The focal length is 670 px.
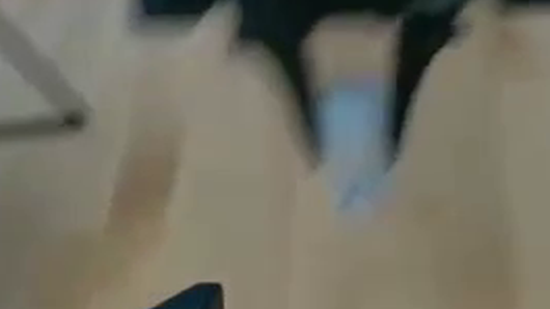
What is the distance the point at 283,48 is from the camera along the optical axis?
11.64 inches

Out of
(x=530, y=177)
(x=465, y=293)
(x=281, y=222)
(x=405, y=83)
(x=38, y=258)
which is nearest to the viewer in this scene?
(x=405, y=83)

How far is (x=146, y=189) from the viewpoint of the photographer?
50.7 cm

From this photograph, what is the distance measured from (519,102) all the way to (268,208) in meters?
0.190

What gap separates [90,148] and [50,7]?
0.188 meters

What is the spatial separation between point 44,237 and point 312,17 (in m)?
0.344

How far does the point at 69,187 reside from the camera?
529 mm

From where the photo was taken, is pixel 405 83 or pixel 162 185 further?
pixel 162 185

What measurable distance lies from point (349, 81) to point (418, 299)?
18.4cm

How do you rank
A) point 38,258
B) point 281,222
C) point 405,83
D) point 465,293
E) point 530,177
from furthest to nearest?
point 38,258, point 281,222, point 530,177, point 465,293, point 405,83

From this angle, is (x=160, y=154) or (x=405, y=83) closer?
(x=405, y=83)

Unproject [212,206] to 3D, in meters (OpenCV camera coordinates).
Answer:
(-0.043, 0.038, 0.482)

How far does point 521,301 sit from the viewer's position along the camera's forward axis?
0.381m

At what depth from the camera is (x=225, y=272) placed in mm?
450

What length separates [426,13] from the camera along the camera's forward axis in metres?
0.281

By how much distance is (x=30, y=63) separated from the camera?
622 millimetres

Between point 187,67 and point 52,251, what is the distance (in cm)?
18.2

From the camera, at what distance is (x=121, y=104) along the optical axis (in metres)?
0.565

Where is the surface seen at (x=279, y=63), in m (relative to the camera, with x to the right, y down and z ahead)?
(0.003, -0.040, 0.302)

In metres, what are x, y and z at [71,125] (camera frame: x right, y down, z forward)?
(-0.164, -0.022, 0.567)

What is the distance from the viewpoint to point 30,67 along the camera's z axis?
620 mm

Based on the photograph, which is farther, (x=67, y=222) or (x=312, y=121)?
(x=67, y=222)

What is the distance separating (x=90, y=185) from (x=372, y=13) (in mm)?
345
